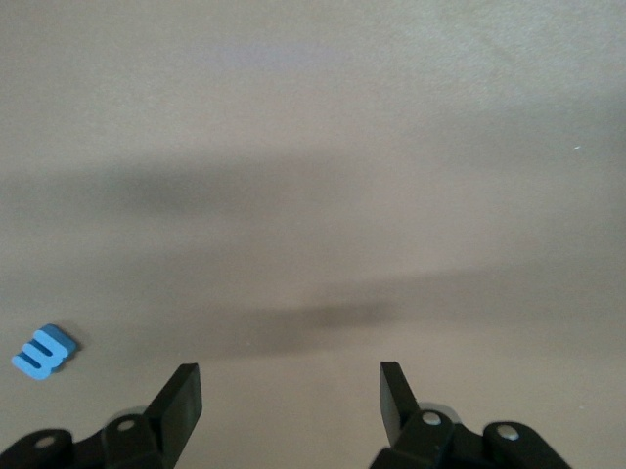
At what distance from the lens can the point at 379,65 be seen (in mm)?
180

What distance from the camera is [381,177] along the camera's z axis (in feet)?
0.644

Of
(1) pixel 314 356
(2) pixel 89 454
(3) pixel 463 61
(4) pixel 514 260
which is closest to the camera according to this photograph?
(2) pixel 89 454

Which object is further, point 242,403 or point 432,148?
point 242,403

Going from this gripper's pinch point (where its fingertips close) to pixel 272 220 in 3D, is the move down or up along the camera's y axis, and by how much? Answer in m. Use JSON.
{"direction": "up", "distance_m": 0.068}

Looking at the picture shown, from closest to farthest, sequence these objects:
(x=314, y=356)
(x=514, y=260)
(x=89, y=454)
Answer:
(x=89, y=454), (x=514, y=260), (x=314, y=356)

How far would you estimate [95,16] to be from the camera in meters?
0.181

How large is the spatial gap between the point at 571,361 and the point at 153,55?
0.941 ft

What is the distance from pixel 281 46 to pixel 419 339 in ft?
0.580

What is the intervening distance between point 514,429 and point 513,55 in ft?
0.526

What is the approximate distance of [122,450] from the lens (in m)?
0.096

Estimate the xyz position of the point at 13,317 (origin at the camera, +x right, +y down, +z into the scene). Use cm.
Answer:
(-19.1, 5.1, 23.7)

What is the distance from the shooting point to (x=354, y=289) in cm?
21.7

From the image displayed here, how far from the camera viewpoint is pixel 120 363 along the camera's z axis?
24.3 centimetres

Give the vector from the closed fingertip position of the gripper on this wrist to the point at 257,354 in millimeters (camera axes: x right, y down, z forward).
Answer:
(-25, 14, 71)

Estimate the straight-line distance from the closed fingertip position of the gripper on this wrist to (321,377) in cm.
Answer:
8.0

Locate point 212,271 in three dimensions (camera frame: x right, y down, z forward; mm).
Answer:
(-59, 20, 218)

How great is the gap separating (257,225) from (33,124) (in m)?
0.129

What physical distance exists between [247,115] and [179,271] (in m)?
0.097

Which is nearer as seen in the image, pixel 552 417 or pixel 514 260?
pixel 514 260

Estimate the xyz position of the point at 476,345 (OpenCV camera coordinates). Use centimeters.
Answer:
(9.6, 6.5, 22.4)

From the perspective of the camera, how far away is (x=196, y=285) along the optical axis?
0.728 ft

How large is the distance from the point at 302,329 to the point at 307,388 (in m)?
0.043

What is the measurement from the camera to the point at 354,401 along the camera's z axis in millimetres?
241

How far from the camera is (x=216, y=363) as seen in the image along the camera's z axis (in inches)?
9.40

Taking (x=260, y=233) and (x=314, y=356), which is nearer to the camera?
(x=260, y=233)

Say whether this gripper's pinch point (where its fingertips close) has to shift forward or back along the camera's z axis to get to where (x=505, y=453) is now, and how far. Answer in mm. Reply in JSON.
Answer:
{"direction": "back", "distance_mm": 71}
